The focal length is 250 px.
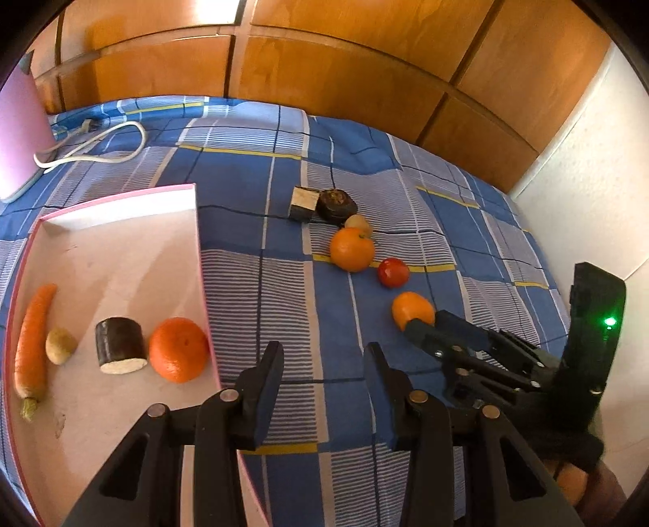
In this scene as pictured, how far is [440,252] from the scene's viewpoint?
260 millimetres

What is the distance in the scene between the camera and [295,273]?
0.690 feet

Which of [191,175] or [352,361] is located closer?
[352,361]

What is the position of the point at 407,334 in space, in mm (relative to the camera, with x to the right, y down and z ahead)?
(65, 40, 181)

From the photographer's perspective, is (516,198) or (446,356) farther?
(516,198)

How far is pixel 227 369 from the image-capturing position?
151 mm

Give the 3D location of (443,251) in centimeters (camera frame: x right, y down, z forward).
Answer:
(14.0, -3.5, 26.1)

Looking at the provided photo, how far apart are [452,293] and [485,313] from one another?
2.03 inches

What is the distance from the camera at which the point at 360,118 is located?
39.1cm

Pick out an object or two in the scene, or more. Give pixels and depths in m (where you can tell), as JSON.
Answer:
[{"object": "white wall", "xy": [588, 195]}, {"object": "white cable", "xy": [89, 150]}, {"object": "carrot", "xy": [35, 337]}, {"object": "small brown fruit", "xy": [60, 345]}, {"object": "orange", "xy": [179, 350], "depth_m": 0.118}, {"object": "pink tray", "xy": [162, 253], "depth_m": 0.175}]

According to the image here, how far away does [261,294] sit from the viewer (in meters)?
0.188

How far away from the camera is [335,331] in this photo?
190 mm

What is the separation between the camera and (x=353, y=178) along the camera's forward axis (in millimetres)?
309

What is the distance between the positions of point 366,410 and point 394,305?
0.089m

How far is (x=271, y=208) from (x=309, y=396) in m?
0.179

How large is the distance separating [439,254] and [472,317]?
80 mm

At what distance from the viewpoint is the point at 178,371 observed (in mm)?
117

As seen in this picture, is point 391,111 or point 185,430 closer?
point 185,430
